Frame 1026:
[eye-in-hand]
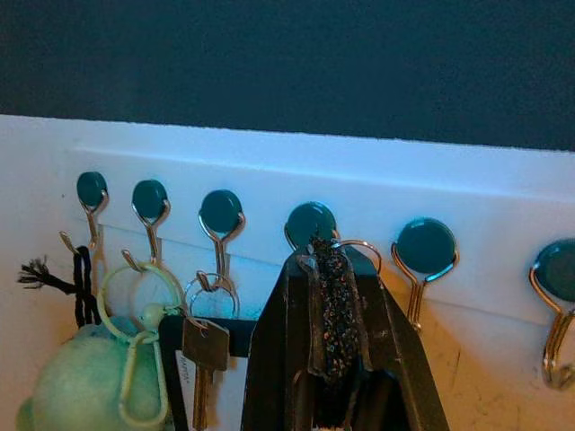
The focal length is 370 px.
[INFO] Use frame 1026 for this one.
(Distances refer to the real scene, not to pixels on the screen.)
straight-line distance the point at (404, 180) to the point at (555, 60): 2 inches
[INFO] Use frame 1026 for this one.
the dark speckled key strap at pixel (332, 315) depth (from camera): 3 inches
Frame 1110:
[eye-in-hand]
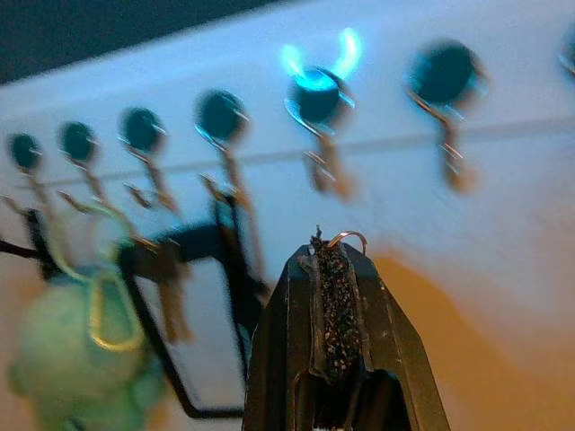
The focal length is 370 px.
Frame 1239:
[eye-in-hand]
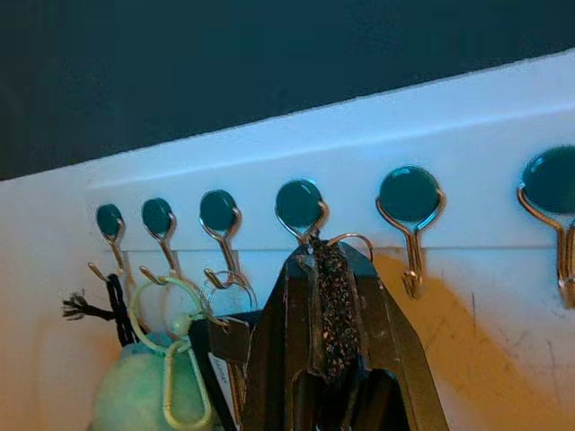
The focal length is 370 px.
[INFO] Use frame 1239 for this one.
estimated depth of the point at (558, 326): 4 inches
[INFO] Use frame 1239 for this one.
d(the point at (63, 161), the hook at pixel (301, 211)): 7 inches
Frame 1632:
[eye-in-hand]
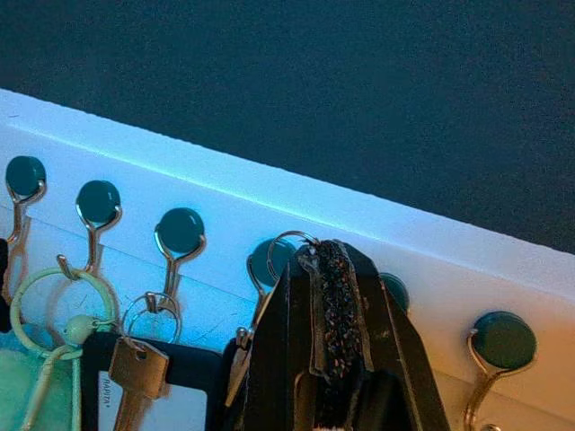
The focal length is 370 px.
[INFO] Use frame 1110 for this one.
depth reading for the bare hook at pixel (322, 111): 5 inches
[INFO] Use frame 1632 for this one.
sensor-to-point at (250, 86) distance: 6 inches
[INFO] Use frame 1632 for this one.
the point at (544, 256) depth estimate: 5 inches
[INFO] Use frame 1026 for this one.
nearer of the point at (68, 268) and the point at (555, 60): The point at (555, 60)
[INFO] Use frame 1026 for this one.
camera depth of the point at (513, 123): 4 inches
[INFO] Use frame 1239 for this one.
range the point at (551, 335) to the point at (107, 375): 8 inches
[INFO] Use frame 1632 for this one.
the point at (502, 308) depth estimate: 5 inches
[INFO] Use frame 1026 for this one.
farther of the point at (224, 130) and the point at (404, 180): The point at (224, 130)
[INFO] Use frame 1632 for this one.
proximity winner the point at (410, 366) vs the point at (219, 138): The point at (410, 366)
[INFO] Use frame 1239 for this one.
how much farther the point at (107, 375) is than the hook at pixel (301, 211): 2 inches
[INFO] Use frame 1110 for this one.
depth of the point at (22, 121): 7 inches
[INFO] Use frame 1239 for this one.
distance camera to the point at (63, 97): 8 inches
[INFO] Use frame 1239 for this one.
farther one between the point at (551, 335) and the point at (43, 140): The point at (43, 140)
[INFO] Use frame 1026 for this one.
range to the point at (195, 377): 6 inches
